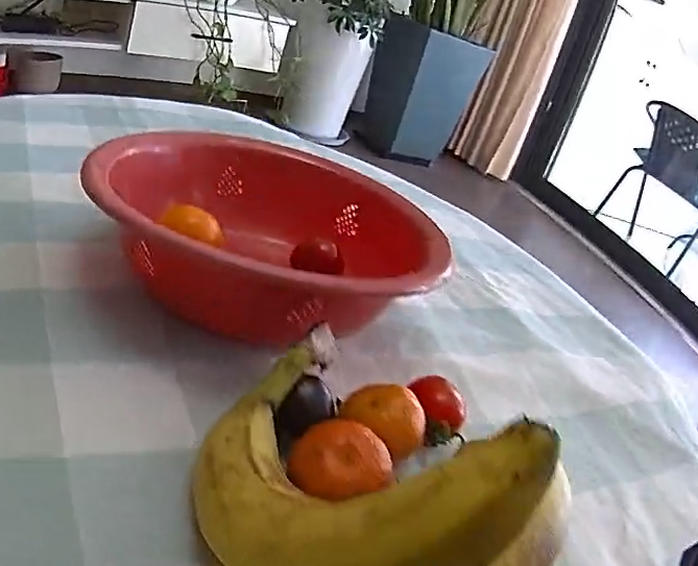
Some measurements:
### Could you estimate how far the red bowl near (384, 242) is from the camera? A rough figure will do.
39 cm.

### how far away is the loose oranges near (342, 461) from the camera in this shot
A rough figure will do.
23 cm.

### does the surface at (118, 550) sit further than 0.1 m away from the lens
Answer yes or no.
Yes.

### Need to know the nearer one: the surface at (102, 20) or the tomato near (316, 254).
The tomato near (316, 254).

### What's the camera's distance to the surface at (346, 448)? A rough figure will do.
23 cm.

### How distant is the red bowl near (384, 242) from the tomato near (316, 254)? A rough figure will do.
5 cm.

